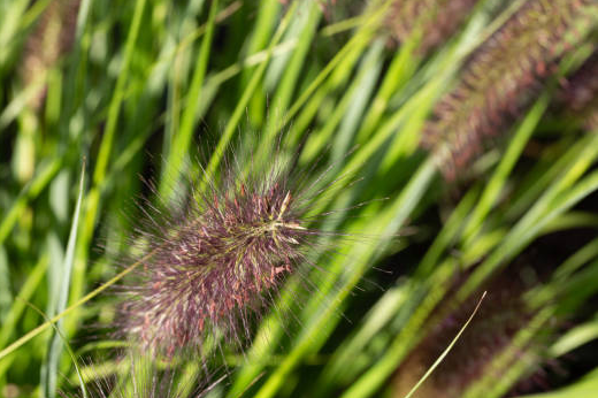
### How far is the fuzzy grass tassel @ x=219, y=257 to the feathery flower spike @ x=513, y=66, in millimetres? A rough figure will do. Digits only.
163

